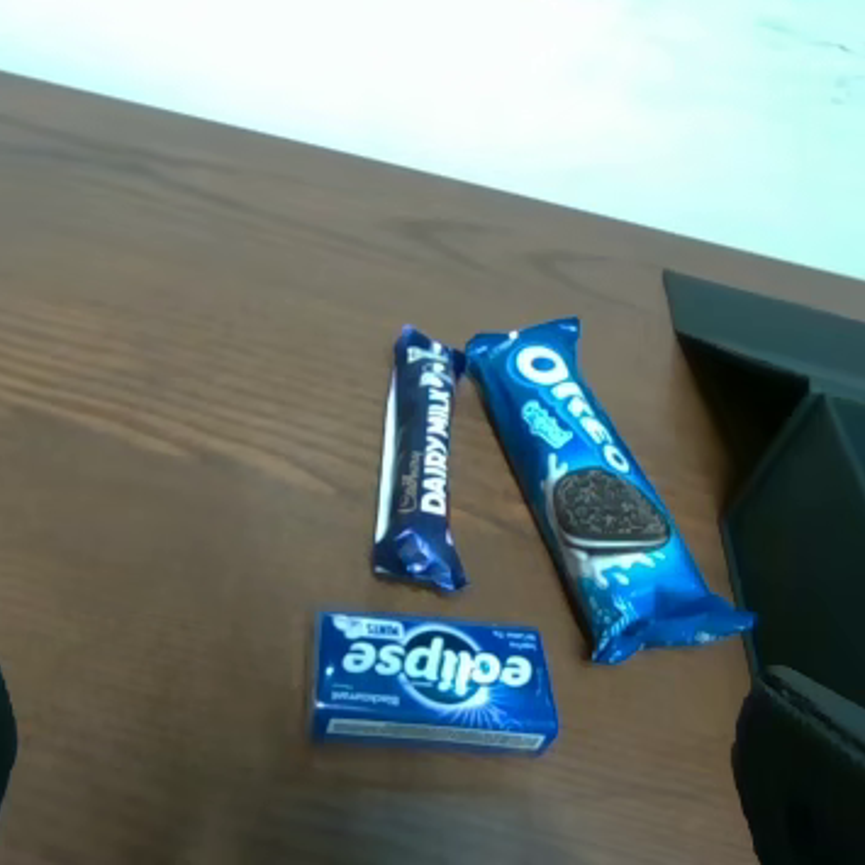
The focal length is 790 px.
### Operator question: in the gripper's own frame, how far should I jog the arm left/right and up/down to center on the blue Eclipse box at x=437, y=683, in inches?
Shift 0.9 in right and 4.2 in down.

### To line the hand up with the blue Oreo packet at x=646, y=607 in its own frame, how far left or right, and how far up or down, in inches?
It's 3.8 in right and 4.0 in down.

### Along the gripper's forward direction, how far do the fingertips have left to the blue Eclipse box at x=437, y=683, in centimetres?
11.5 cm along the approach axis.

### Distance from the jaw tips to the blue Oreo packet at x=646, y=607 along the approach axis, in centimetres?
14.5 cm ahead.

